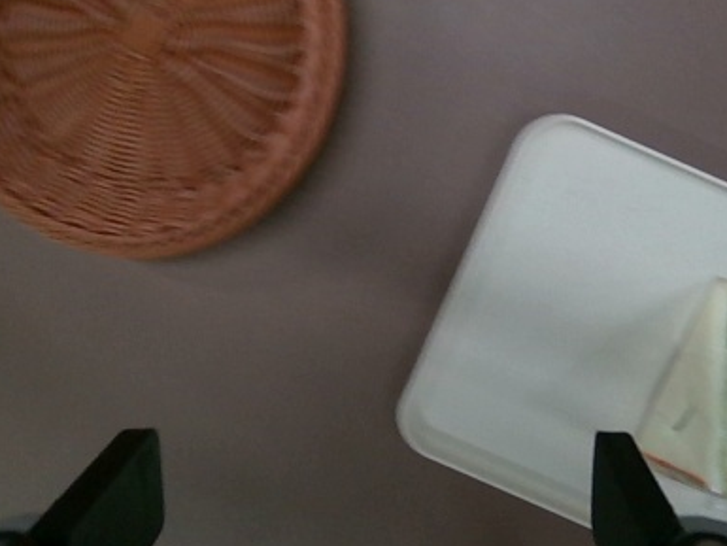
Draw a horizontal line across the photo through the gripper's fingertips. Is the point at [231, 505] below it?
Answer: yes
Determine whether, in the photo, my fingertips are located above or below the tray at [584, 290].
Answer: below
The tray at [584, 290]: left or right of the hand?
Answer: right
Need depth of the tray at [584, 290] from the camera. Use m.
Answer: 0.507 metres
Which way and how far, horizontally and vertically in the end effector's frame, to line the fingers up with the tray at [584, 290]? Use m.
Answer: 0.115 metres to the right / 0.063 metres down
